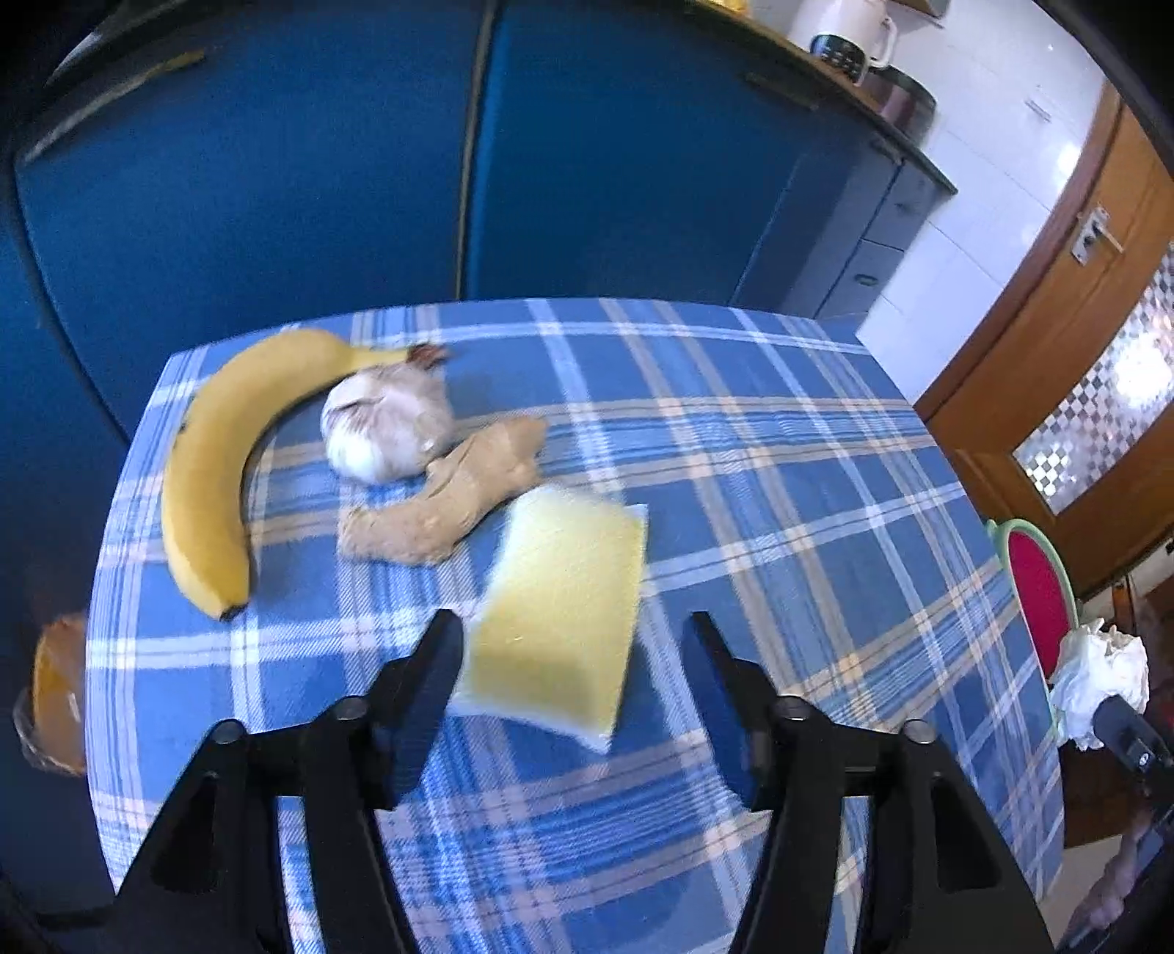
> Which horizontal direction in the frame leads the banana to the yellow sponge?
right
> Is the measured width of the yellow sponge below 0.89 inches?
No.
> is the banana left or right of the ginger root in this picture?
left
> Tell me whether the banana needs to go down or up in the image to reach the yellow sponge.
down
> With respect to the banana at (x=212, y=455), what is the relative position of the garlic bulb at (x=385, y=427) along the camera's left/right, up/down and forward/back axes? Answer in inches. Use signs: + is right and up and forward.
+2.9, +0.4, +0.7
